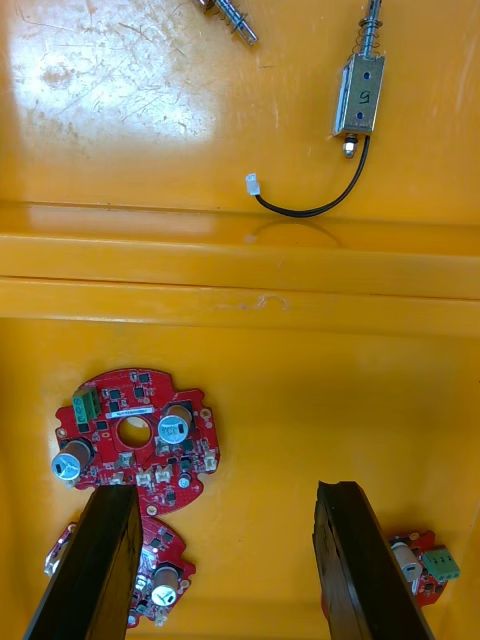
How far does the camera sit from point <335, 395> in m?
0.221
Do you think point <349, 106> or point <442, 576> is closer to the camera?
point <349, 106>
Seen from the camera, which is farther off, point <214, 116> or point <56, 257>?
point <214, 116>
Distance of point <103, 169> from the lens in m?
0.185
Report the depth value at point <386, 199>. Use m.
0.188
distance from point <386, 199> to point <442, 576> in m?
0.235
